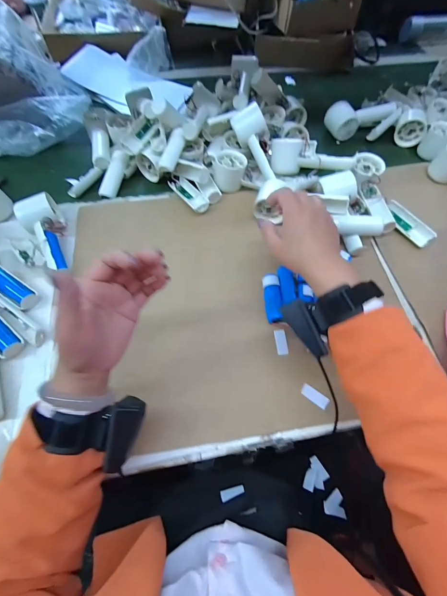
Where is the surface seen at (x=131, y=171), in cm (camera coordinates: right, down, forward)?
(-18.2, -25.2, 53.5)

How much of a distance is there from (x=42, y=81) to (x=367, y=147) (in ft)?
2.352

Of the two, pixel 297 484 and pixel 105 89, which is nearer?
pixel 297 484

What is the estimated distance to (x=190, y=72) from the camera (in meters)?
0.721

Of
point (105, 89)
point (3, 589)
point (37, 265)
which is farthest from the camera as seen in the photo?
point (105, 89)

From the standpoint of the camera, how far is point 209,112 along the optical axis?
0.531 meters

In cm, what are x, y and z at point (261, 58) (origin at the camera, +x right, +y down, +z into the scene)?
(10.4, -64.7, 72.5)

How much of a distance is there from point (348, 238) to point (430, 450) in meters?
0.312

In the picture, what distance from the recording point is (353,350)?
0.274m

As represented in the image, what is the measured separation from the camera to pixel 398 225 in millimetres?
478

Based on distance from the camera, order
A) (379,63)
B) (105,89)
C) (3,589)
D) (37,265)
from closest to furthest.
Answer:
(3,589), (37,265), (105,89), (379,63)

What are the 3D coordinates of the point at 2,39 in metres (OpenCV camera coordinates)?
(-0.441, -0.516, 0.531)

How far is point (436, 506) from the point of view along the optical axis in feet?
0.723

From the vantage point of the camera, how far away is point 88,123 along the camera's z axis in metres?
0.545

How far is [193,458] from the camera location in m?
0.333

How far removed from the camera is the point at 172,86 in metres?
0.676

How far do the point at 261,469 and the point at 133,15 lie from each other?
1.194 meters

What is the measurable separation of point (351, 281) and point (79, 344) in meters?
0.270

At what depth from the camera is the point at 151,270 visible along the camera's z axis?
0.930ft

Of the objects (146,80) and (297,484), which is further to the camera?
(146,80)

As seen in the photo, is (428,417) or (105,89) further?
(105,89)

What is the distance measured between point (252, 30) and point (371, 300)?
2.629 ft

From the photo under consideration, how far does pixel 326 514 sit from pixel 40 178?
79.2 centimetres
